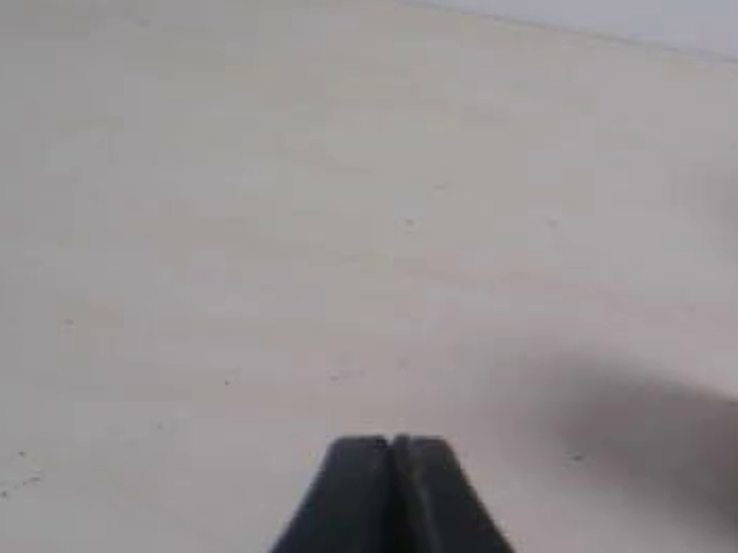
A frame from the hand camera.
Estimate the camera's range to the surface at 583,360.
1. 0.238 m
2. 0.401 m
2
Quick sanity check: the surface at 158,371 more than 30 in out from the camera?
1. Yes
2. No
2
